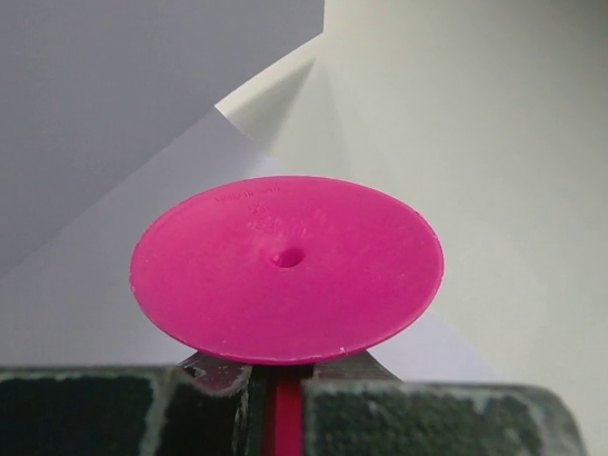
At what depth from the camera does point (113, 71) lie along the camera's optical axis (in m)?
0.719

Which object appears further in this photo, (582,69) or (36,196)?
(582,69)

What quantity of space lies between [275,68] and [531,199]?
0.700m

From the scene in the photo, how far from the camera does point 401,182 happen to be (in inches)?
39.61

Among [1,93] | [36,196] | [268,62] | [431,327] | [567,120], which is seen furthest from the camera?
[567,120]

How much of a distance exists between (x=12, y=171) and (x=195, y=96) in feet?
1.169

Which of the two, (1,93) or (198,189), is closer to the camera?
(1,93)

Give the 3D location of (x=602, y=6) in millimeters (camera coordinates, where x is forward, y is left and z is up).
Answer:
(1242, -861, 638)

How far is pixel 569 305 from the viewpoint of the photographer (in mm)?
914

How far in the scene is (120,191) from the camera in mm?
901

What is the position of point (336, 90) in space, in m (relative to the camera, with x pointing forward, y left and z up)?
(1.094, -0.081, 0.341)

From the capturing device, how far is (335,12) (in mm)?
1189

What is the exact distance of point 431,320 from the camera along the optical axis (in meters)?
0.848

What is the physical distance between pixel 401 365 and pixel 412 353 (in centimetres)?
3.3

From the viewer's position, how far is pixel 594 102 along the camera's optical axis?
1110mm

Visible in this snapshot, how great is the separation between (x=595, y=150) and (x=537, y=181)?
0.620 feet

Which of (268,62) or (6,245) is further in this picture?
(268,62)

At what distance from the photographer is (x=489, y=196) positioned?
1003mm

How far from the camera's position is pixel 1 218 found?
744 millimetres

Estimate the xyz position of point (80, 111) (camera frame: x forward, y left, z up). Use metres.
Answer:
(0.724, 0.365, 0.190)

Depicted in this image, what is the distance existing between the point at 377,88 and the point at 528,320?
2.141 feet

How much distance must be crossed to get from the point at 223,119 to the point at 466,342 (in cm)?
69.9

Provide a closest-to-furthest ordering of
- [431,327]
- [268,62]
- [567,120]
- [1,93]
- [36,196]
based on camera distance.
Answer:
[1,93] < [36,196] < [431,327] < [268,62] < [567,120]
